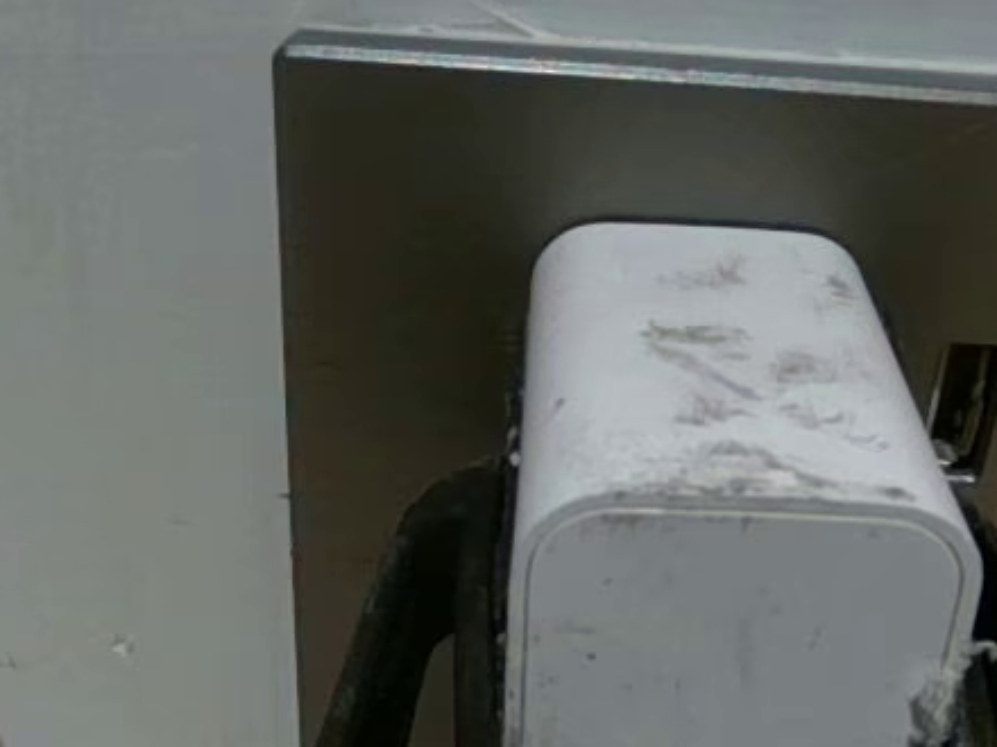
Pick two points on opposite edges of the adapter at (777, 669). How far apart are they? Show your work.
Real size ≈ 2.9 cm
Edges: (505, 656), (962, 678)
Size in pixels = √((962 - 505)² + (678 - 656)²) = 458 px
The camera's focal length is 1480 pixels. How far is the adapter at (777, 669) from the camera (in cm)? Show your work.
Distance from the camera = focal length · real size / size in pixels = 1480 · 2.9 / 458 = 9.4 cm
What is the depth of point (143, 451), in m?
0.146
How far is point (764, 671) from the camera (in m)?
0.094
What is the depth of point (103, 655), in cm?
16.0
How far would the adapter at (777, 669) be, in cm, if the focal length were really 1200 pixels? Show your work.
Distance from the camera = focal length · real size / size in pixels = 1200 · 2.9 / 458 = 7.6 cm
